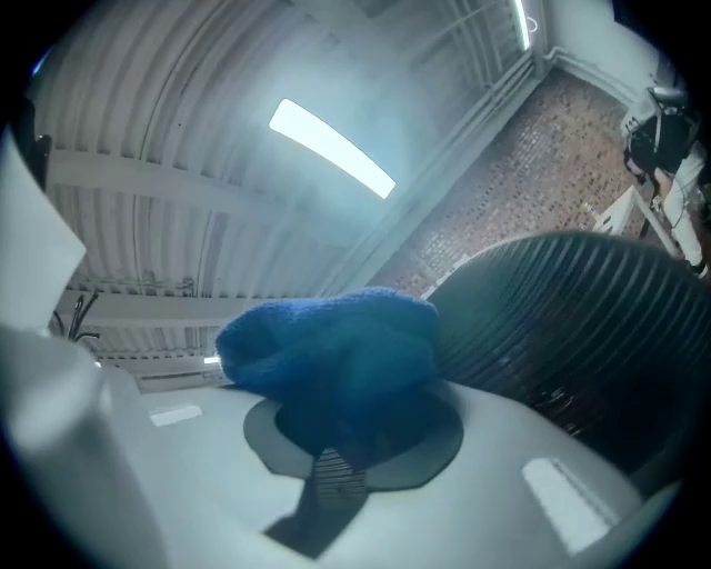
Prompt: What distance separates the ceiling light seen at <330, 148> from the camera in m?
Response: Roughly 0.92 metres from the viewpoint.

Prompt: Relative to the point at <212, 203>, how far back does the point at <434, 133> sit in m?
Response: About 0.39 metres further away.

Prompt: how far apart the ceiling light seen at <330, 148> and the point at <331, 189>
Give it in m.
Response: The distance is about 0.84 metres.

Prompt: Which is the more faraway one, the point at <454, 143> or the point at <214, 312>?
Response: The point at <214, 312> is the farther one.

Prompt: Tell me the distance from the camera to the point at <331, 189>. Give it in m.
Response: Maybe 1.74 metres.

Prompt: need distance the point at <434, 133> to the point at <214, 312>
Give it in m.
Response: Close to 3.49 metres.

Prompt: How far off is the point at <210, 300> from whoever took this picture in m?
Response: Looks like 1.89 metres.

